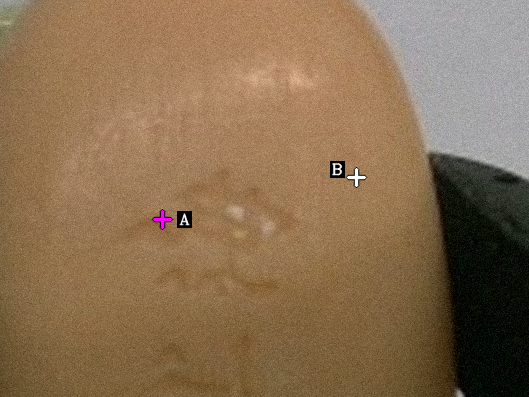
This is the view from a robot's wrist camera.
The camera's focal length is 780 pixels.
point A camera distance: 7.5 centimetres.
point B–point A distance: 2.0 centimetres.
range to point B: 8.1 centimetres.
